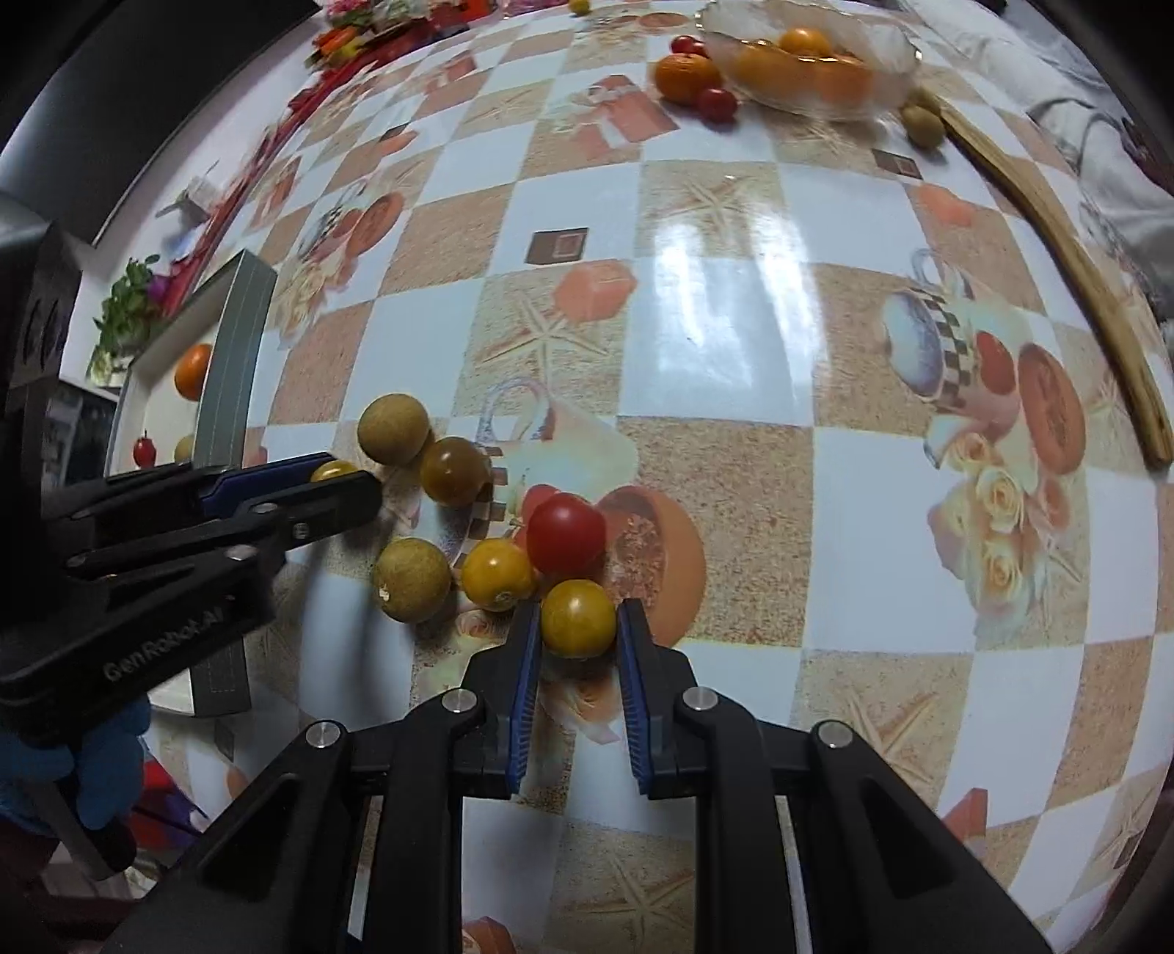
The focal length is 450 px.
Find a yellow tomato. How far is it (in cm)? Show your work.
Pixel: (495, 574)
Edge pixels: (466, 595), (525, 554)
Apparent size = sqrt((525 - 466)^2 + (595 - 554)^2) = 72 px
Actual size: about 2.1 cm
Depth = focal length * actual size / apparent size = 450 * 2.1 / 72 = 13.1 cm
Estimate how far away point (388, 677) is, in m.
0.149
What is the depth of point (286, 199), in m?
0.279
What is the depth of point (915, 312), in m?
0.118
